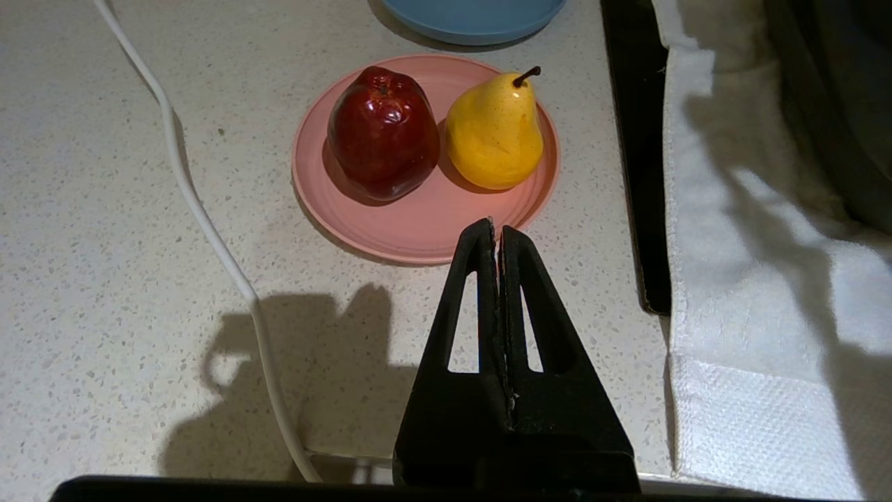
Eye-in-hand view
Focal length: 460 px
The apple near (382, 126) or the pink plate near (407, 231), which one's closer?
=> the apple
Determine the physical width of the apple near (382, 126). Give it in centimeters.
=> around 6.7 centimeters
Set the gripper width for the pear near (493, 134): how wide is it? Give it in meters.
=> around 0.063 meters
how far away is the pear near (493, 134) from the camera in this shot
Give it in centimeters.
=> around 29.3 centimeters
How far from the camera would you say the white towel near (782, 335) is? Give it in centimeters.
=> around 29.4 centimeters
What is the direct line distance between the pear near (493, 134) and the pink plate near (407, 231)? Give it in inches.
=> around 3.5 inches
